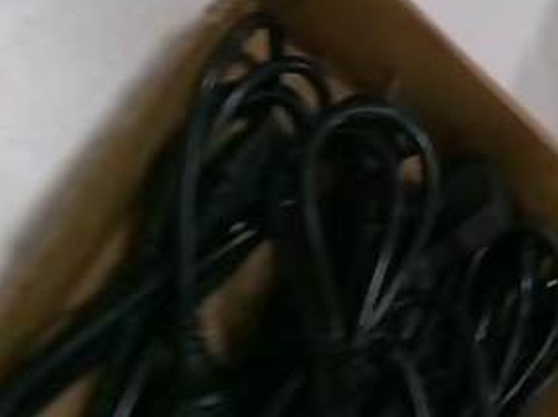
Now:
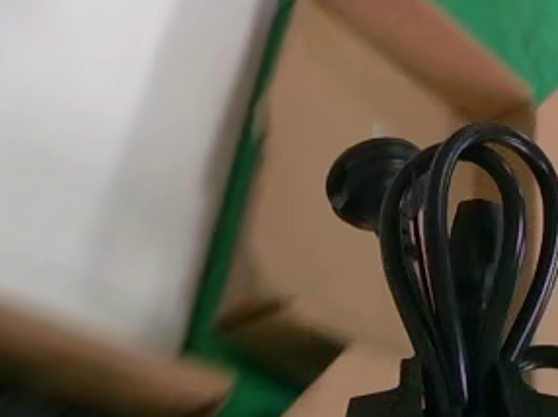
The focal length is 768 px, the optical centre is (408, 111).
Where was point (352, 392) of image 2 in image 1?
out of view
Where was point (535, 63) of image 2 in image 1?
out of view
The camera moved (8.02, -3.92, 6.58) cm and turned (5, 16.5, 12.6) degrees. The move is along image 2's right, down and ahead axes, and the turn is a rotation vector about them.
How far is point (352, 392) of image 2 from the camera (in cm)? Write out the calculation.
In image 1: out of view, so can't triangulate
Depth by eye ≈ 32.1 cm
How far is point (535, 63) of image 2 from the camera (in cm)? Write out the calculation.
In image 1: out of view, so can't triangulate
Depth by eye ≈ 71.6 cm
